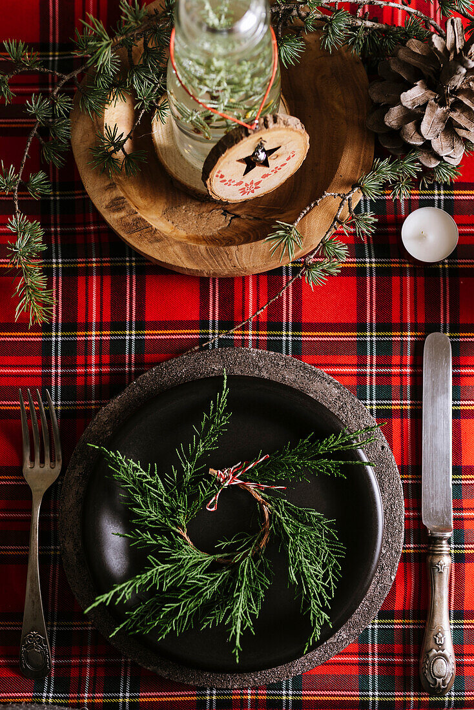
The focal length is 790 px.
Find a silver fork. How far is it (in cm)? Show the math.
Pixel: (39, 485)
Endpoints: (33, 677), (37, 390)
Size in pixels = √((37 - 33)² + (677 - 390)²) = 287 px
Physical size ≈ 19.7 cm
Depth = focal length × physical size / size in pixels = 790 × 19.7 / 287 = 54.2 cm
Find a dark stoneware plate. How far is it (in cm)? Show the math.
Pixel: (236, 510)
Endpoints: (123, 394), (353, 636)
Size in pixels = √((353 - 123)² + (636 - 394)²) = 334 px
Physical size ≈ 22.2 cm
Depth = focal length × physical size / size in pixels = 790 × 22.2 / 334 = 52.5 cm
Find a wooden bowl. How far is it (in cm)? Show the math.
Pixel: (250, 221)
Endpoints: (112, 227), (365, 127)
Size in pixels = √((365 - 112)² + (227 - 127)²) = 272 px
Physical size ≈ 18.0 cm
Depth = focal length × physical size / size in pixels = 790 × 18.0 / 272 = 52.3 cm
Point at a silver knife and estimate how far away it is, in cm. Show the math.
Pixel: (437, 512)
Endpoints: (437, 333), (437, 694)
Size in pixels = 694 - 333 = 361 px
Physical size ≈ 25.1 cm
Depth = focal length × physical size / size in pixels = 790 × 25.1 / 361 = 54.9 cm
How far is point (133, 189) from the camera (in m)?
0.522
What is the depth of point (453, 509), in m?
0.557
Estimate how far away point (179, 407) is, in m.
0.524
